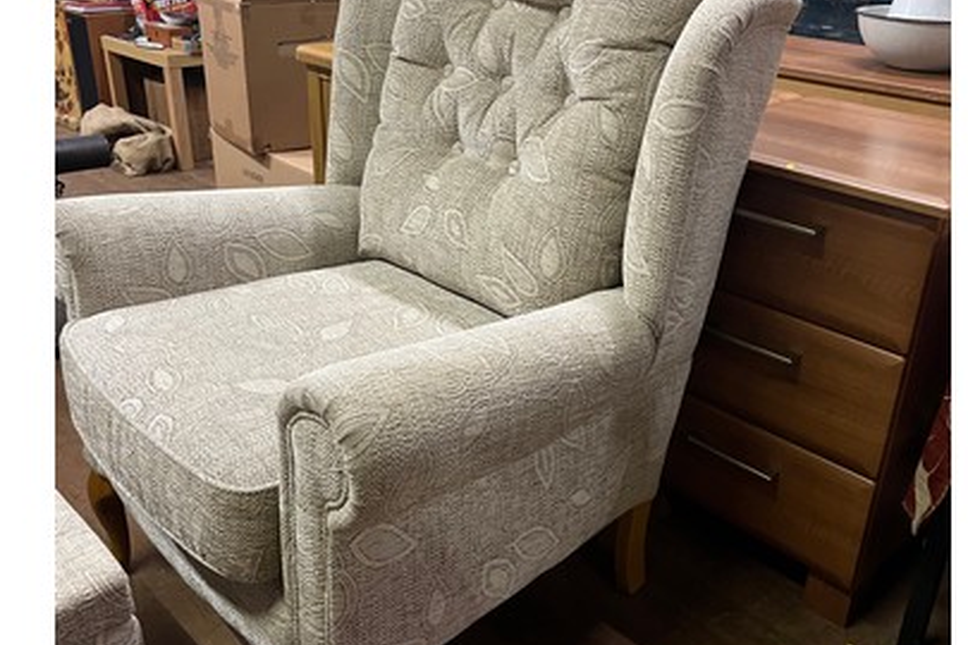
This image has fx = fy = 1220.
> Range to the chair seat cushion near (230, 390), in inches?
about 54.7 in
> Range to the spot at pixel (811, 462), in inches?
about 63.8 in
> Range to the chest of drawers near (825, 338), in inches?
about 61.1 in
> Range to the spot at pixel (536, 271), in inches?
about 60.5 in
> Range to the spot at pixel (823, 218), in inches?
about 59.3 in
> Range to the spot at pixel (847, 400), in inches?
about 61.1 in
